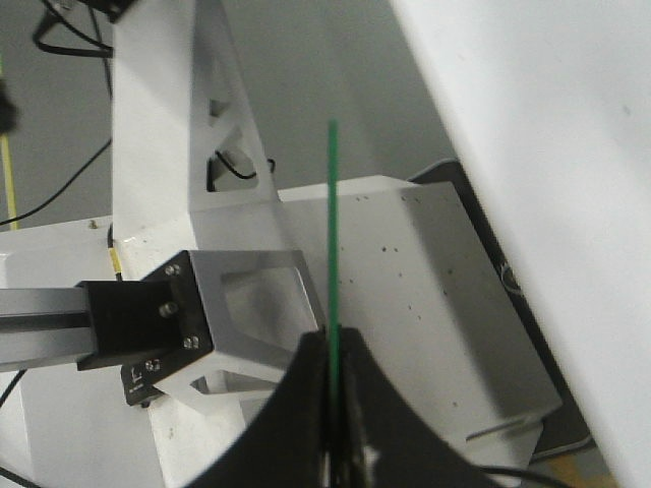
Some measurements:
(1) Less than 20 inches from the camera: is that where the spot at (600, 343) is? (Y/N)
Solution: Y
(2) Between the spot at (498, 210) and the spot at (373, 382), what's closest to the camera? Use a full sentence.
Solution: Of the spot at (498, 210) and the spot at (373, 382), the shallower in depth is the spot at (373, 382).
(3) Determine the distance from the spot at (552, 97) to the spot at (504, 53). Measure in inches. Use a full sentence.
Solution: The estimated distance from the spot at (504, 53) to the spot at (552, 97) is 1.2 inches.
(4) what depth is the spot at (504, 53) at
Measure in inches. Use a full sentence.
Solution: The camera sees the spot at (504, 53) at a depth of 8.7 inches.
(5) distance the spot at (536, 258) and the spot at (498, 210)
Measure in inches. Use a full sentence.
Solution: The vector from the spot at (536, 258) to the spot at (498, 210) has a length of 1.0 inches.
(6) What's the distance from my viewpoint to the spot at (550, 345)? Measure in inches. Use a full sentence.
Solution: The range from the camera to the spot at (550, 345) is 7.8 inches.
